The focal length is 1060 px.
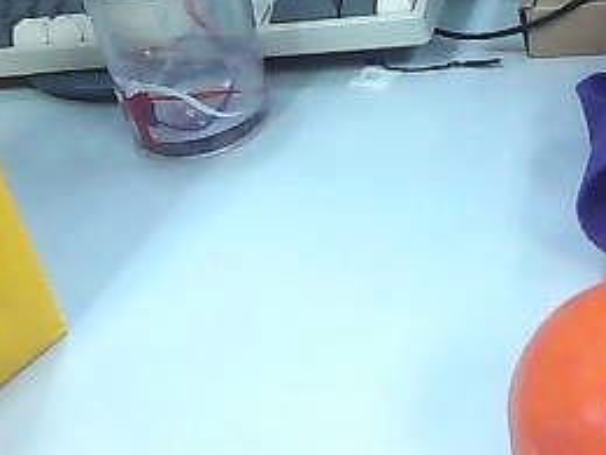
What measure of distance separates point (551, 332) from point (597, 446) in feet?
0.103

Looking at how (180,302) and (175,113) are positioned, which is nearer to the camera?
(180,302)

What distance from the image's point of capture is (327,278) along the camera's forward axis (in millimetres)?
419

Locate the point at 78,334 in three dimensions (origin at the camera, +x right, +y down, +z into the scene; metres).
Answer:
(-0.088, 0.042, 0.419)

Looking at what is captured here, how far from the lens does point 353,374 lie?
0.373m

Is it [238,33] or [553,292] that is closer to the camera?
[553,292]

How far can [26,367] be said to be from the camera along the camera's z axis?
408 millimetres

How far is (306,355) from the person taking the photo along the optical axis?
38.5cm

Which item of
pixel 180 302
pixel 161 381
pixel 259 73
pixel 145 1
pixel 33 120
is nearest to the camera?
pixel 161 381

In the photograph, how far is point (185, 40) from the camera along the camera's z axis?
0.491m

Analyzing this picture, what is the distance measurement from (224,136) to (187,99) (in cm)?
2.8

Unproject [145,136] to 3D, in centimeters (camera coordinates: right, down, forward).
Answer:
(-7.8, -4.5, 52.2)

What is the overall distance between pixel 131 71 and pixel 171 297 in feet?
0.426

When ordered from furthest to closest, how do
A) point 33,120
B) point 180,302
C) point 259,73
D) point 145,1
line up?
point 33,120
point 259,73
point 145,1
point 180,302

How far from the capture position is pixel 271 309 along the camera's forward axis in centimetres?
41.1

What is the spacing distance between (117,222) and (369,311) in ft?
0.470

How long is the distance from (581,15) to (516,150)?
0.307 ft

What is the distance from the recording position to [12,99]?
631 mm

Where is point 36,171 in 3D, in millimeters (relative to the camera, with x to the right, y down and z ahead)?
(-139, -29, 544)

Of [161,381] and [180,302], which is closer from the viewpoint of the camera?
[161,381]

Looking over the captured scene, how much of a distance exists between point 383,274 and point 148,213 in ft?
0.414

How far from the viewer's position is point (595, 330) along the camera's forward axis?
268 millimetres

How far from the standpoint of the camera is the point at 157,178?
1.676 feet
